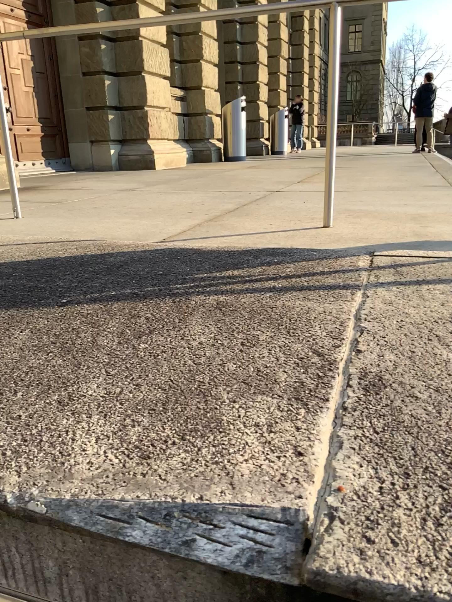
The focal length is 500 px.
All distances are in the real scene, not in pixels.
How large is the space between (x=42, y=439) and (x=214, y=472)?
25cm

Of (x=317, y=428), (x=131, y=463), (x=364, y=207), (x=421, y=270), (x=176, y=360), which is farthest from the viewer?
(x=364, y=207)

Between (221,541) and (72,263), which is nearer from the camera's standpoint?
(221,541)

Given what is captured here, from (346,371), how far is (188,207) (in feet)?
8.97

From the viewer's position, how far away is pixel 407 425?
0.68m

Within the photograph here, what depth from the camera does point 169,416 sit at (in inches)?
28.4

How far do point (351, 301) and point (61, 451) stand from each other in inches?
29.2

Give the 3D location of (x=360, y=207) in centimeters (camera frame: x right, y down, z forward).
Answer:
(81, -53, 301)

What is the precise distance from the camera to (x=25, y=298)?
1265 mm

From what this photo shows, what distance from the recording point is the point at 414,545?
49cm

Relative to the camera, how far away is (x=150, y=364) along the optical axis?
88cm

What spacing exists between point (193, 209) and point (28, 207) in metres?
1.16

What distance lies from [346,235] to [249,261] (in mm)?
665

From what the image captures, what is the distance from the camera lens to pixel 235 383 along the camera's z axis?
0.81 m

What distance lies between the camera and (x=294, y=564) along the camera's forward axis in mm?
494

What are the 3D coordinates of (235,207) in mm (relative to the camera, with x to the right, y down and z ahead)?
(70, -589, 3359)

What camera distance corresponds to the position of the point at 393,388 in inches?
30.3

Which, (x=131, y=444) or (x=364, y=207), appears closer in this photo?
(x=131, y=444)

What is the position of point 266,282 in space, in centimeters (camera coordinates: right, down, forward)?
(11, -3, 134)

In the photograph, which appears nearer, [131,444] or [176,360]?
[131,444]

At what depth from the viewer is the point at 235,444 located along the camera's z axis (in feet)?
2.15

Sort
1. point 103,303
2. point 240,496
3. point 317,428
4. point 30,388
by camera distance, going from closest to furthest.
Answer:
point 240,496 < point 317,428 < point 30,388 < point 103,303

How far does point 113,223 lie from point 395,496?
2313 millimetres
